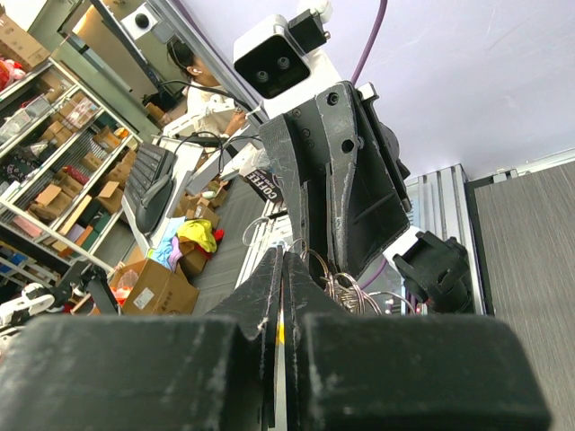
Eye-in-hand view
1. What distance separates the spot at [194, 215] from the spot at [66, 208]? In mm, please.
About 1254 millimetres
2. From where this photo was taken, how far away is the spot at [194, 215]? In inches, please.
About 117.7 inches
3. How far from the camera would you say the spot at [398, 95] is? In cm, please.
About 64.9 centimetres
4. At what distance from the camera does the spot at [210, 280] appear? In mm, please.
About 2559 millimetres
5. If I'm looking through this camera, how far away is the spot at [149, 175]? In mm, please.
About 661 millimetres
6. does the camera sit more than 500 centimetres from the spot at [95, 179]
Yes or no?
No
